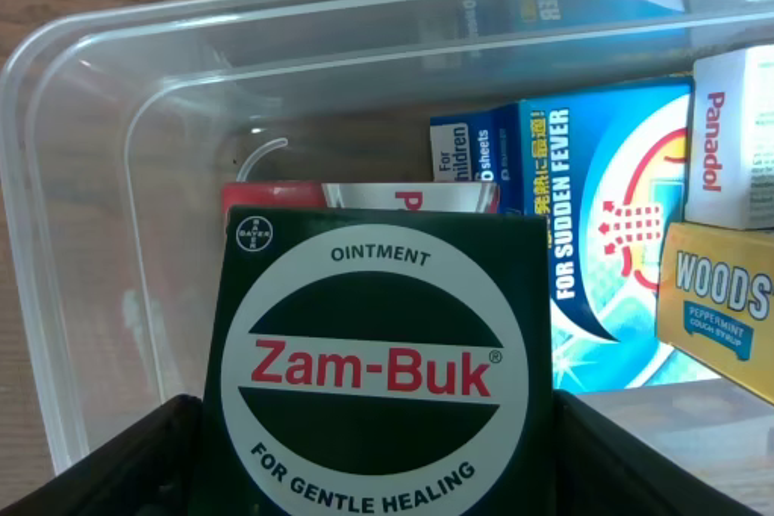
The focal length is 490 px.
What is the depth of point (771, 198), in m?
0.140
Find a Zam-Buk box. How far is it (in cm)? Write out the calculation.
Position in the image: (379, 389)
Opposite edges: (211, 360), (549, 360)
Apparent size = 549 - 211 = 338 px
True size ~ 5.9 cm
Distance from the camera = focal length * true size / apparent size = 490 * 5.9 / 338 = 8.6 cm
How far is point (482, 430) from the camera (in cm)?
8.1
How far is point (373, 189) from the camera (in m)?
0.156
